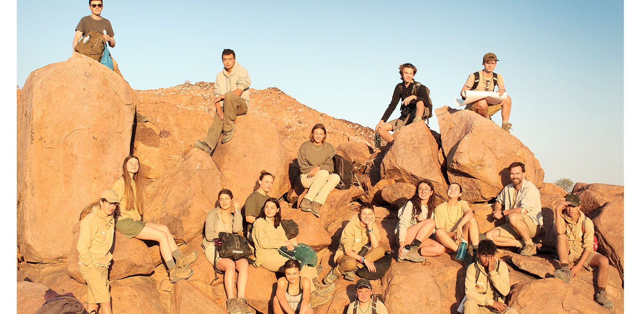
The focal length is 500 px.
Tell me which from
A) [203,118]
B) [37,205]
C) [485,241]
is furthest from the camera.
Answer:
[203,118]

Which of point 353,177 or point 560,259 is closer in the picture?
point 560,259

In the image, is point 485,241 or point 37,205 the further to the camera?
point 37,205

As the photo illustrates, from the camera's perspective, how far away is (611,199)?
861 centimetres

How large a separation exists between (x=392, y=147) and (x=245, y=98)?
125 inches

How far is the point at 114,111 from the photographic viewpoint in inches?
362

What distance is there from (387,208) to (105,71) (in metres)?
6.09

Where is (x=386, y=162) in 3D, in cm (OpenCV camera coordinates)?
(135, 11, 1008)

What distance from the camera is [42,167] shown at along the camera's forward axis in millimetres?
8383

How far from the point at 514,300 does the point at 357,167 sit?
18.6 feet

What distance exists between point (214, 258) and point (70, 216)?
9.00ft

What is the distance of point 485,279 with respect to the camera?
686 centimetres

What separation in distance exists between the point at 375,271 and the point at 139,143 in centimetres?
609

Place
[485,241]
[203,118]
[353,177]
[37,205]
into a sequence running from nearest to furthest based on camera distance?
[485,241] → [37,205] → [353,177] → [203,118]

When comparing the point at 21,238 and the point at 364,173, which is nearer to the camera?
the point at 21,238

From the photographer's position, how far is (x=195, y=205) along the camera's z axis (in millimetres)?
8469

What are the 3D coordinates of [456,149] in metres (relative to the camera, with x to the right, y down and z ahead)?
(2.54, -0.13, 9.27)

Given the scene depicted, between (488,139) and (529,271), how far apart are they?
2.69m

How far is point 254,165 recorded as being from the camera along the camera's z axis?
9.82 meters

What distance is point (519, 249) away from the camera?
7.97 meters

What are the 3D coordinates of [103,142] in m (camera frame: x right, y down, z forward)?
(-3.87, -0.27, 8.91)

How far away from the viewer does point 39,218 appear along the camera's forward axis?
322 inches

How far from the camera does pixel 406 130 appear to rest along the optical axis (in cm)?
1017
